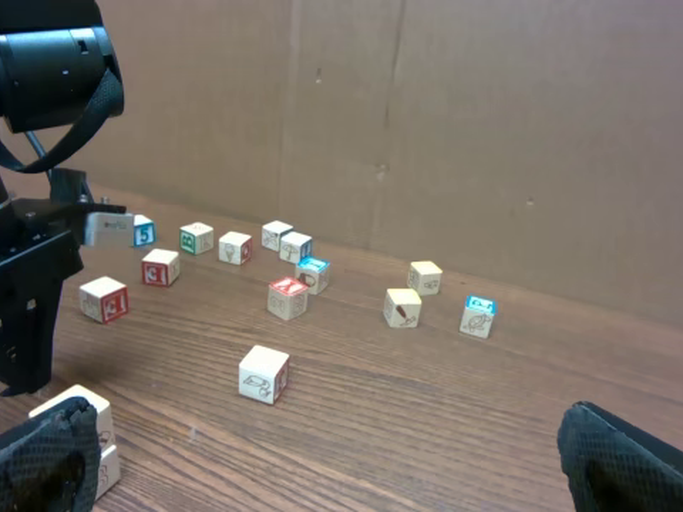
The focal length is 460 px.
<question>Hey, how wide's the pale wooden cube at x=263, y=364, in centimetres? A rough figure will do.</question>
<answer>4 cm.</answer>
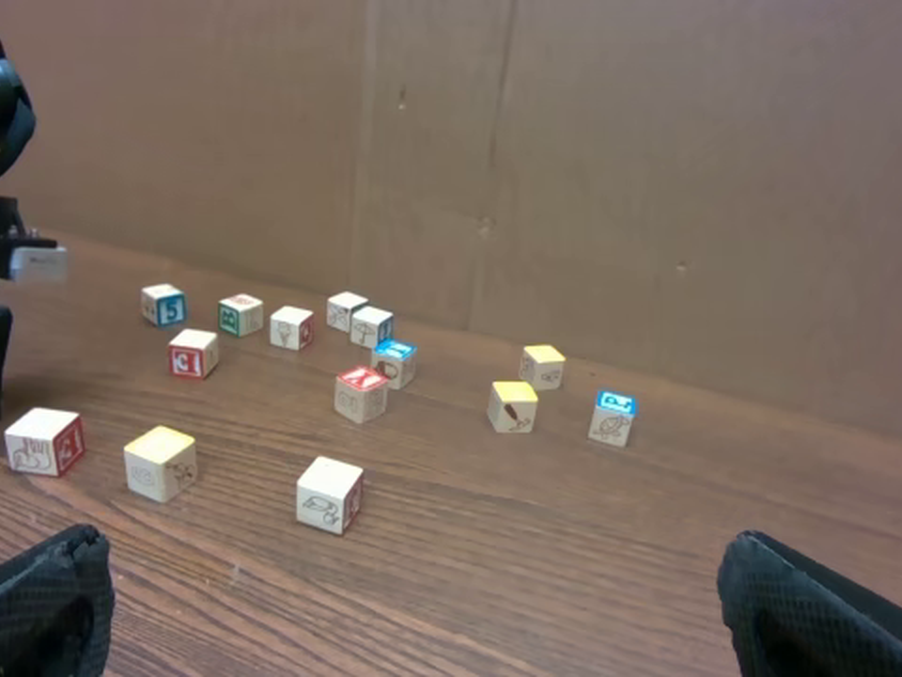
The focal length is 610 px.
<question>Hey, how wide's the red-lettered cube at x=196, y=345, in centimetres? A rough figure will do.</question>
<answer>4 cm.</answer>
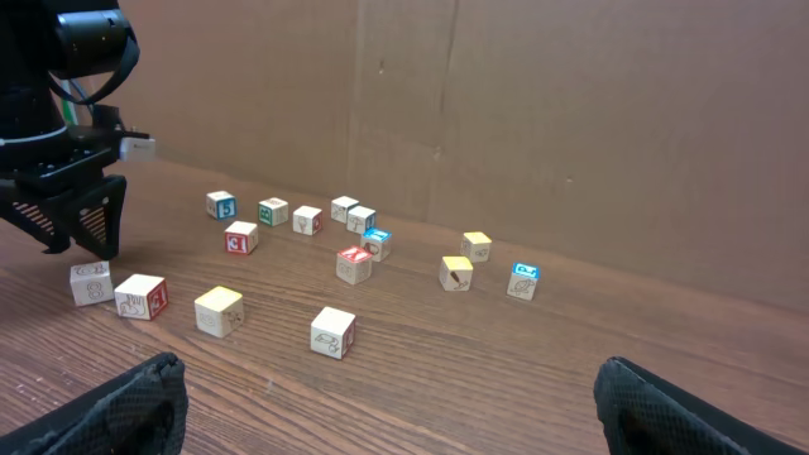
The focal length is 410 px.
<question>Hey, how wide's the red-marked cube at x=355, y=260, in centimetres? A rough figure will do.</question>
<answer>4 cm.</answer>
